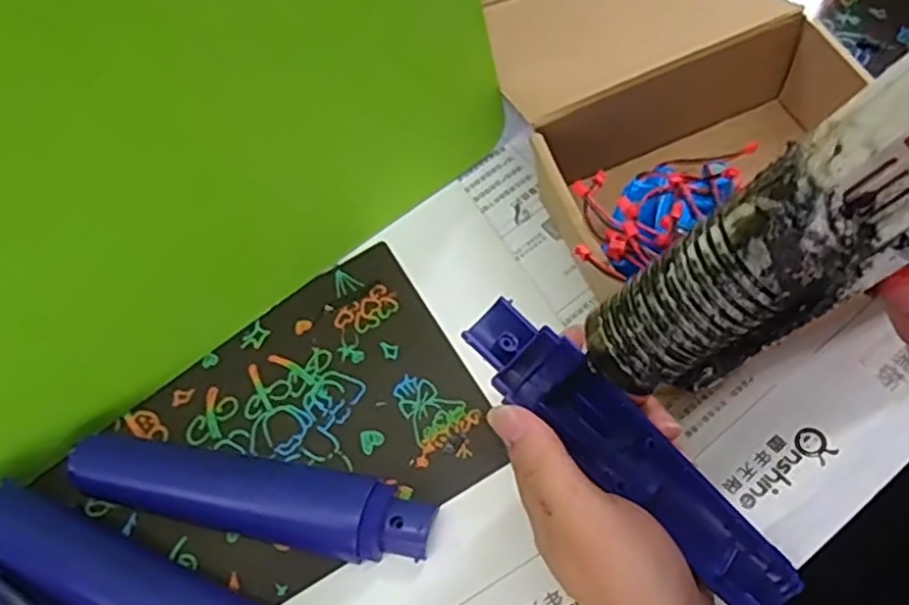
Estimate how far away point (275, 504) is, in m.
0.32
